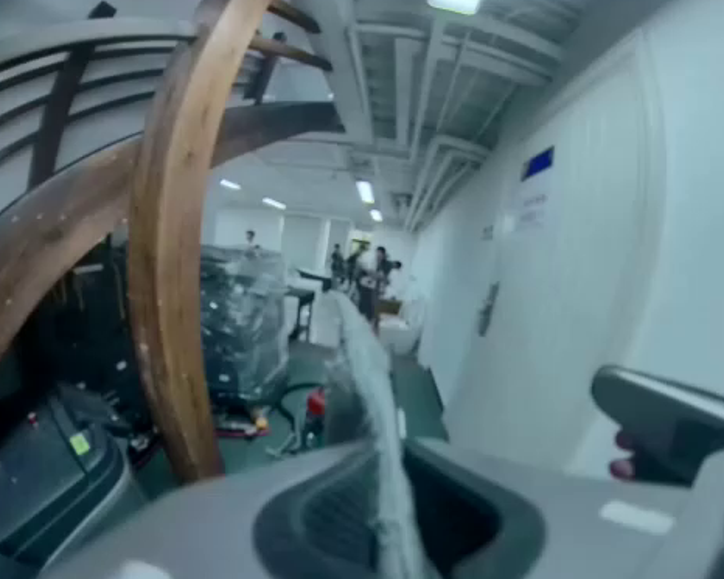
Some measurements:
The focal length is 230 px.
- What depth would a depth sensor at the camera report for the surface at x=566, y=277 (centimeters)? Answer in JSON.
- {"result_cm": 65.8}
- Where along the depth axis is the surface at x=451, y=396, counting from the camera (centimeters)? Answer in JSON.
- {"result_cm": 151.6}
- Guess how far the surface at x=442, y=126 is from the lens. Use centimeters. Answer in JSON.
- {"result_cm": 169.4}
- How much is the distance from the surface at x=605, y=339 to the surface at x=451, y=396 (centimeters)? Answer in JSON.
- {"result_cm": 126.9}
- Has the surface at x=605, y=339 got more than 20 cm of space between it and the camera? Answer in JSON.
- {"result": true}
